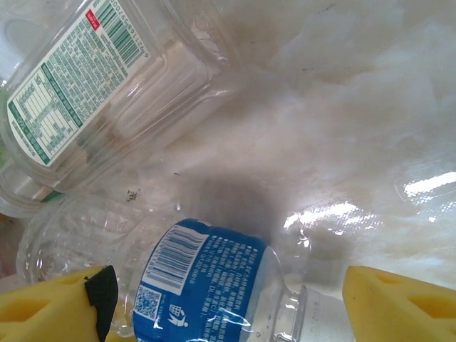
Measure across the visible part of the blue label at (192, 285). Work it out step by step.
Actual size ≈ 4.5 cm
Endpoints: (143, 275), (249, 298)
Size in the image = √((249 − 143)² + (298 − 275)²) = 108 px
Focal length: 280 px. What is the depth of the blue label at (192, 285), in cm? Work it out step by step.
Distance = focal length × actual size / size in the image = 280 × 4.5 / 108 = 11.7 cm
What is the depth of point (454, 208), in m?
0.120
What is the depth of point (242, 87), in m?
0.137
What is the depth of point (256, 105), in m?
0.137
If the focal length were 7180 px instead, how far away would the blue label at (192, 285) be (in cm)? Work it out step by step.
Distance = focal length × actual size / size in the image = 7180 × 4.5 / 108 = 299.2 cm
